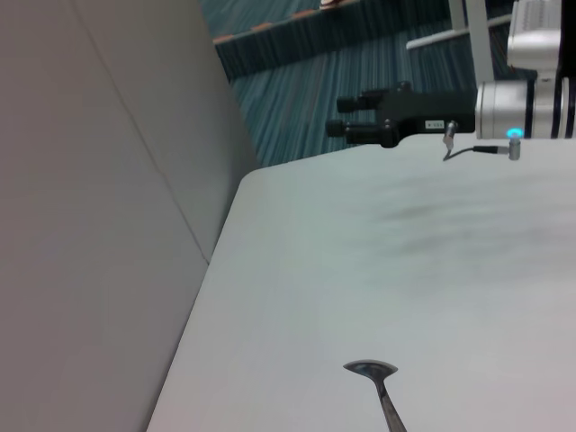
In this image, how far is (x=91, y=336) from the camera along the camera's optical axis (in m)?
0.484

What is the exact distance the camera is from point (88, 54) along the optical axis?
1.857ft

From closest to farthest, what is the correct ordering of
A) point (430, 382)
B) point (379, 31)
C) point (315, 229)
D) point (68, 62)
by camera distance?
1. point (430, 382)
2. point (68, 62)
3. point (315, 229)
4. point (379, 31)

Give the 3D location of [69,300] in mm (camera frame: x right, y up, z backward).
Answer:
(-180, -69, -468)

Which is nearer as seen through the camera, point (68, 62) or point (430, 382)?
point (430, 382)

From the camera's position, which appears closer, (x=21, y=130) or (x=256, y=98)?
(x=21, y=130)

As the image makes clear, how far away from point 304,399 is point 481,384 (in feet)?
0.485

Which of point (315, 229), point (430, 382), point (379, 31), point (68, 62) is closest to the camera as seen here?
point (430, 382)

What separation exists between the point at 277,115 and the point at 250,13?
1.434 feet

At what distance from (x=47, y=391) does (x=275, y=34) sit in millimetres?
1707

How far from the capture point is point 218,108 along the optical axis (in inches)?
33.13

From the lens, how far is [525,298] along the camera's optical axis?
484 millimetres

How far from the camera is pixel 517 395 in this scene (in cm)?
41.6

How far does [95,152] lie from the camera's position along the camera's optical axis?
0.549m

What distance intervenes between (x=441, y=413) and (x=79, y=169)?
0.382 m

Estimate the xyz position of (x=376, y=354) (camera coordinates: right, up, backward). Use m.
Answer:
(0.085, -0.122, -0.494)

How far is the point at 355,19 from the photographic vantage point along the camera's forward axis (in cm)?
195.0

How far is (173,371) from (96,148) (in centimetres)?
24.2

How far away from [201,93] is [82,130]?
286mm

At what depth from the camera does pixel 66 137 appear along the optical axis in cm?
51.1

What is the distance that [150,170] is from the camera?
2.052 ft

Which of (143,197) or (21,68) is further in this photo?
(143,197)

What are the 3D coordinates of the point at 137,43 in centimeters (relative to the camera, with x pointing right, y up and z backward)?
(-17.2, 20.8, -65.6)
